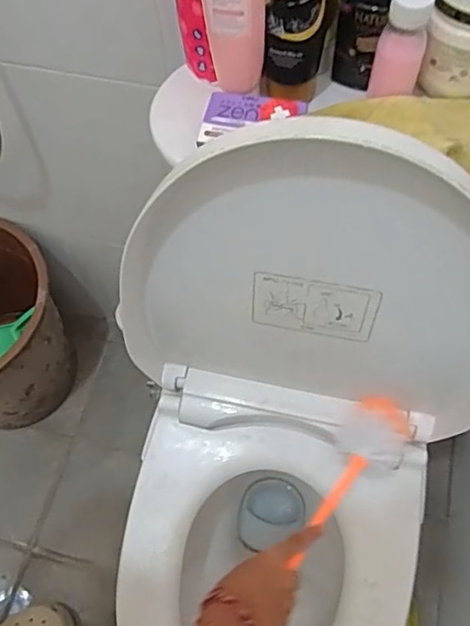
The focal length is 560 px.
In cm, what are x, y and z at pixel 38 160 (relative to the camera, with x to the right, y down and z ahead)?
(-30.0, -23.2, 85.9)

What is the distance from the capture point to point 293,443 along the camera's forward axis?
0.74m

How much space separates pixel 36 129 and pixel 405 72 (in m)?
0.53

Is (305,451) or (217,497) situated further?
(217,497)

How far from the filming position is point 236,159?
1.345 ft

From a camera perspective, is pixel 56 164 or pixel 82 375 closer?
pixel 56 164

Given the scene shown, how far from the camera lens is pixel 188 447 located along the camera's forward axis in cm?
74.8

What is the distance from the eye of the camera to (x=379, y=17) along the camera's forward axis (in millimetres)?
488

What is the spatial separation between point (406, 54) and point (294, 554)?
0.48 meters

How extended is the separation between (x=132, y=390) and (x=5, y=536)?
16.18 inches

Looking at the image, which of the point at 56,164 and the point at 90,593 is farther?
the point at 90,593

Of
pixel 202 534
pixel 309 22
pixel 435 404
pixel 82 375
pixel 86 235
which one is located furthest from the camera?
pixel 82 375

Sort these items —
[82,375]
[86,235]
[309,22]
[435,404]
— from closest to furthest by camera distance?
[309,22] < [435,404] < [86,235] < [82,375]

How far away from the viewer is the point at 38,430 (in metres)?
1.28

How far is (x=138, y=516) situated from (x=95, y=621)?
54.5 cm

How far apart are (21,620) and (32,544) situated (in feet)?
0.54

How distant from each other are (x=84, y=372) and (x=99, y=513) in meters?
0.36

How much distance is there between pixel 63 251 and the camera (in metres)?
1.16

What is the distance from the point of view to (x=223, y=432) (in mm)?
752

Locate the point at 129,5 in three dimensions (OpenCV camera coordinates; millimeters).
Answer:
(-131, -380, 704)

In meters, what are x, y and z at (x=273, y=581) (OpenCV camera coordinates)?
(0.036, 0.250, 0.517)

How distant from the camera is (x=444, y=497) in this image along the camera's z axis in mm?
1082

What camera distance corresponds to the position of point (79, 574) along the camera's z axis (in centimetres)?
114.8
